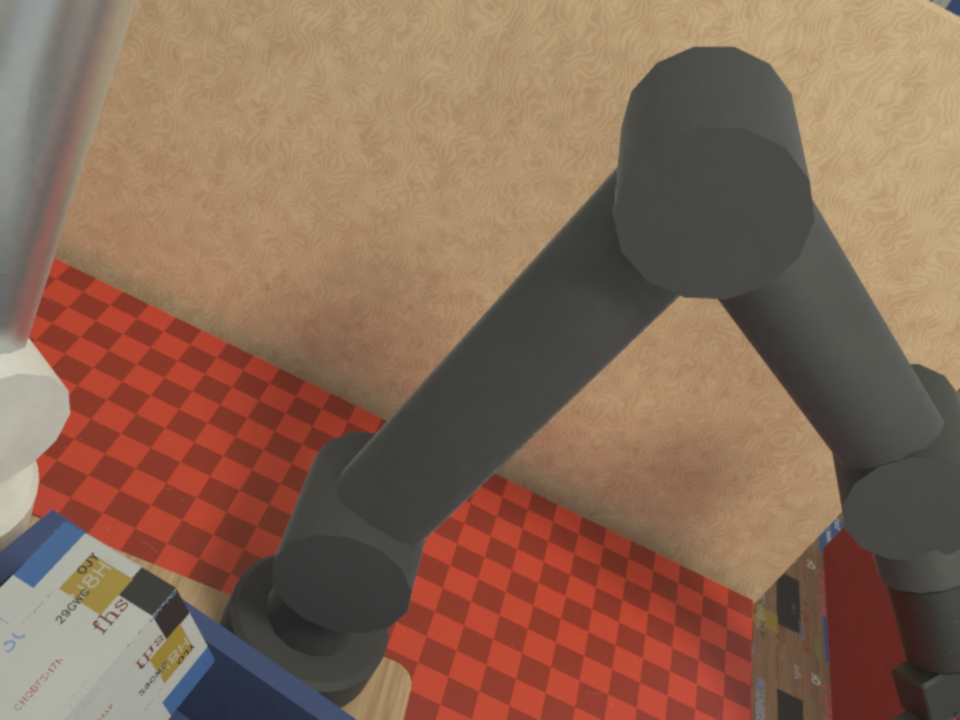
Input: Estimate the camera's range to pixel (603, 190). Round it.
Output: Its depth is about 19 inches.
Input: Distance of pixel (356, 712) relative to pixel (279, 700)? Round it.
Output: ~4 inches
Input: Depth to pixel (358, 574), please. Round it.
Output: The camera is 23 inches from pixel (358, 574).
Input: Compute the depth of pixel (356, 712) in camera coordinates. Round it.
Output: Somewhere near 27 inches.
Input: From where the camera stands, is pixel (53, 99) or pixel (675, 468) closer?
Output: The nearer one is pixel (53, 99).
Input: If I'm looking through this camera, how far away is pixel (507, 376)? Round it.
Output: Estimated at 20 inches.
